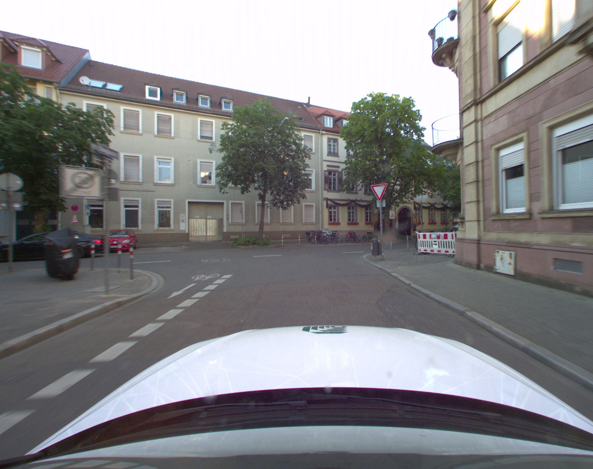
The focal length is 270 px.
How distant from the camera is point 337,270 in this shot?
9288 millimetres

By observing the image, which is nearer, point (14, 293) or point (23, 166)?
point (14, 293)

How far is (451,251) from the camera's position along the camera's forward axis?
1115 cm

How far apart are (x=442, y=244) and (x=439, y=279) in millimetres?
4908

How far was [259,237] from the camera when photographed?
950 inches

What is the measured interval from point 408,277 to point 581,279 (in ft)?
12.2

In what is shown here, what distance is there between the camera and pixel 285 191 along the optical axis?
23.2 m

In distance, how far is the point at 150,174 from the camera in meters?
24.2

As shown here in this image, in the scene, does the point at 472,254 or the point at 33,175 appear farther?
the point at 33,175

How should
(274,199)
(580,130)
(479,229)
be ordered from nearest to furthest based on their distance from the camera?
(580,130) → (479,229) → (274,199)

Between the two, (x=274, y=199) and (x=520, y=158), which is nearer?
(x=520, y=158)

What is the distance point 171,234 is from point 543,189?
83.0 feet

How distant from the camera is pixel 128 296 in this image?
21.2 ft

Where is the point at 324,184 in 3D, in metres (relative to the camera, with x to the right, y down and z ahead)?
(3.22, -5.51, 29.77)

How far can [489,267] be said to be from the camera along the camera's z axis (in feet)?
24.2

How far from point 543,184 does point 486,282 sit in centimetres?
256

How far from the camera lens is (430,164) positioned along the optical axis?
23.7 meters

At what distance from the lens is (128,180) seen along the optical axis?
78.3 ft

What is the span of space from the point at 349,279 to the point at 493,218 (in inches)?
176

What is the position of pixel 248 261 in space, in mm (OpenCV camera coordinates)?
(-2058, 1138, 12160)

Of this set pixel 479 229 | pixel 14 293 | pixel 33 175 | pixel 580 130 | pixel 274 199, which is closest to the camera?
pixel 580 130

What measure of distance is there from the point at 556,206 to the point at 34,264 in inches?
754

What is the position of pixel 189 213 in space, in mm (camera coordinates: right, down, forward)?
(-9711, -1927, 25880)
